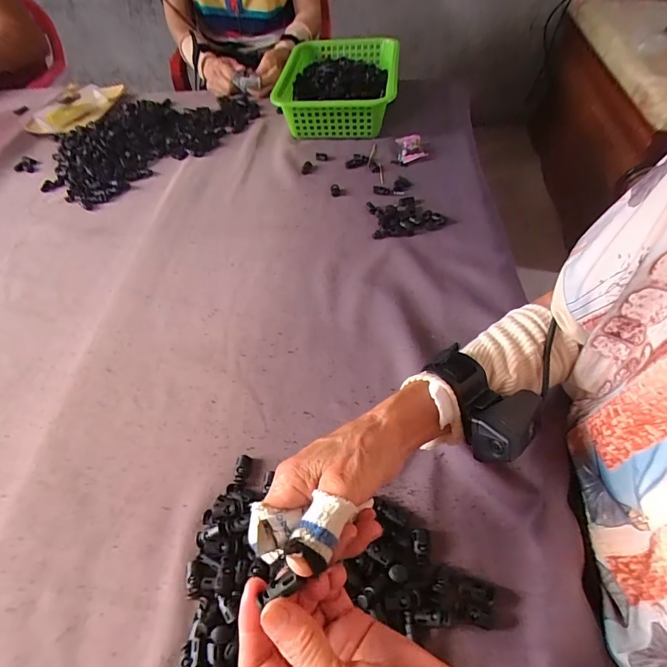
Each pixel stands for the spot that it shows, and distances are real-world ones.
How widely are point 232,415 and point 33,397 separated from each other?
0.777 ft

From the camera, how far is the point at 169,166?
72.4cm

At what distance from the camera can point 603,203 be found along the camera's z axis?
1580mm

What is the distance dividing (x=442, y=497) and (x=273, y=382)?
0.682ft

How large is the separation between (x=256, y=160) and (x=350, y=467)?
2.165ft

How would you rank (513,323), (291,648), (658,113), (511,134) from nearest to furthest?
(291,648), (513,323), (658,113), (511,134)

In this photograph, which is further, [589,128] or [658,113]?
[589,128]

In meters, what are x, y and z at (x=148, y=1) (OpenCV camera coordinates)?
(-0.653, -1.174, 1.372)

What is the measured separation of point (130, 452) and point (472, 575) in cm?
33.8

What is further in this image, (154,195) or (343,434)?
(154,195)

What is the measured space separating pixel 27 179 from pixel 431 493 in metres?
0.877

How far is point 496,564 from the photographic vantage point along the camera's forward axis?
1.043ft

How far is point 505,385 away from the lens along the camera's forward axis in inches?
12.37

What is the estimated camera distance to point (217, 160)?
0.723 m

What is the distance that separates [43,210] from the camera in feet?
2.194

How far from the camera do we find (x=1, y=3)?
0.923 meters

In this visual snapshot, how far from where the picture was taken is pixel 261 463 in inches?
14.94

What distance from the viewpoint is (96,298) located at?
0.531 m

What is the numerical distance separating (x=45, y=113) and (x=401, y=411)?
0.972m

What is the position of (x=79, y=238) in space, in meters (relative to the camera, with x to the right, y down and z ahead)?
(-0.405, -0.151, 0.619)

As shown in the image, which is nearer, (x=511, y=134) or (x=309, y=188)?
(x=309, y=188)

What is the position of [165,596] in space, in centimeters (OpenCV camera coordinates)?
(-13.7, 21.5, 31.8)

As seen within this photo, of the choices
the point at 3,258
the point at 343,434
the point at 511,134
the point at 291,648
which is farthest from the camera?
the point at 511,134
